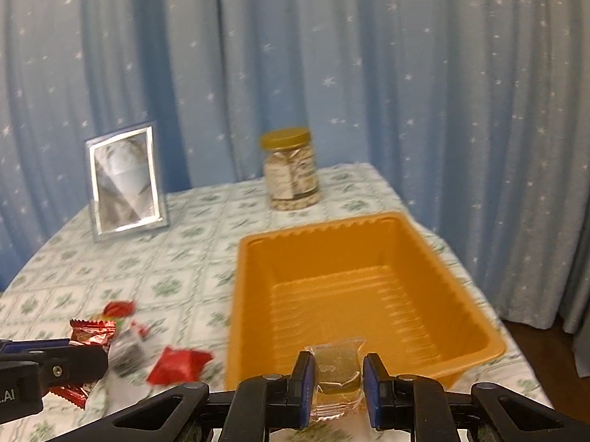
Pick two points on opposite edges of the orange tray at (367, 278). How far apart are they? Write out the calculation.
Physical size ≈ 22.1 cm
Edge pixels: (233, 301), (471, 299)
Size in pixels = √((471 - 233)² + (301 - 299)²) = 238 px
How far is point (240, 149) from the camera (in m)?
0.83
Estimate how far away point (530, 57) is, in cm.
79.8
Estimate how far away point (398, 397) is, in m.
0.10
